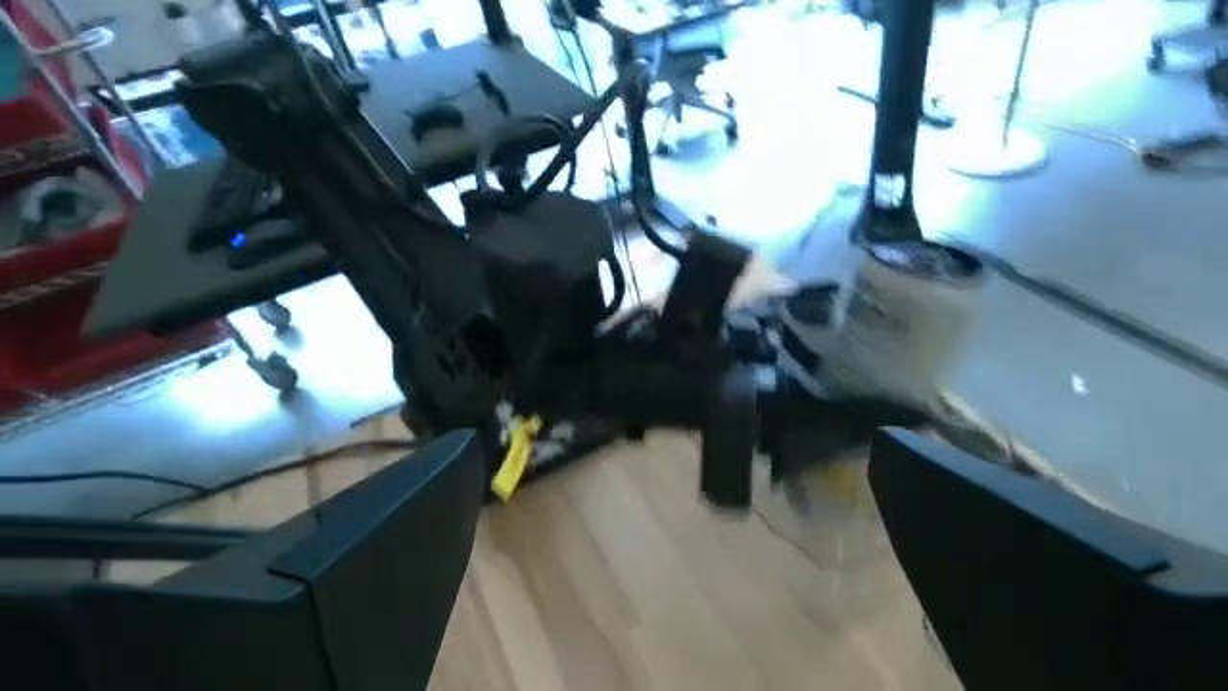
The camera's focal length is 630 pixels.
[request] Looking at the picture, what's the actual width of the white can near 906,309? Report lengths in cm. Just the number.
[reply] 5.7
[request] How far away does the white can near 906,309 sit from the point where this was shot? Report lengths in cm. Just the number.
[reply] 28.3
